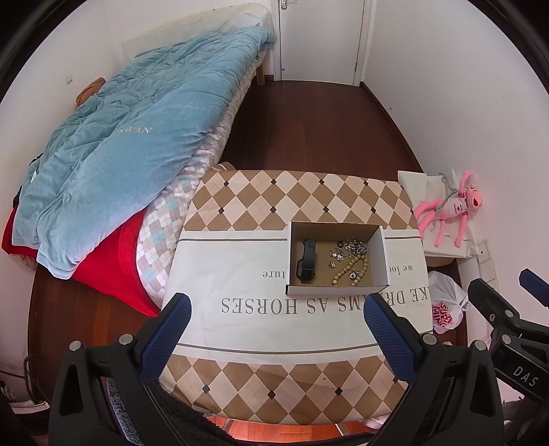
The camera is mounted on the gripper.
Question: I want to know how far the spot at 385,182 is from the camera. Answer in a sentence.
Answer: In this image, the depth of the spot at 385,182 is roughly 51.3 cm.

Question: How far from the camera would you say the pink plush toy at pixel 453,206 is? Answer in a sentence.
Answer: The pink plush toy at pixel 453,206 lies at roughly 66.5 cm from the camera.

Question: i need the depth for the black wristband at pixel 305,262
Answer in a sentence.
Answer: Seen from the camera, the black wristband at pixel 305,262 lies at a depth of 36.3 cm.

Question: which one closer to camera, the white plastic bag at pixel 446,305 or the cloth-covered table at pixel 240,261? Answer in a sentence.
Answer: When the white plastic bag at pixel 446,305 and the cloth-covered table at pixel 240,261 are compared by distance to the camera, the closer is the cloth-covered table.

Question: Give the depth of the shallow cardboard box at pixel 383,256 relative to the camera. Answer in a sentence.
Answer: From the viewpoint of this photo, the shallow cardboard box at pixel 383,256 is 34.6 cm away.

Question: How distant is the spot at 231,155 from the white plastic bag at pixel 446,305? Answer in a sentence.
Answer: The estimated distance from the spot at 231,155 to the white plastic bag at pixel 446,305 is 138.2 cm.

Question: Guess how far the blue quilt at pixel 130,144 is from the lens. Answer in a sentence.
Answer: The distance between the lens and the blue quilt at pixel 130,144 is 37.7 cm.

